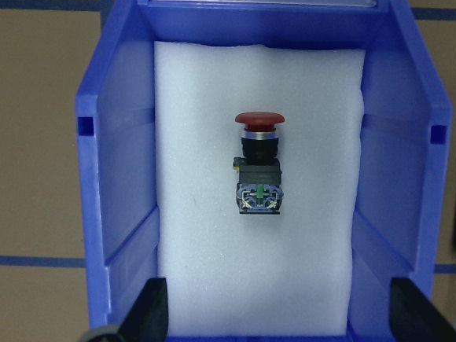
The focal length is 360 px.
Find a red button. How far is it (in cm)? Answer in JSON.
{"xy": [259, 122], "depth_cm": 26.6}
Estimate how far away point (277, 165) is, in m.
0.279
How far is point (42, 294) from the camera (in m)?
0.358
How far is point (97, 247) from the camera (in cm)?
20.8
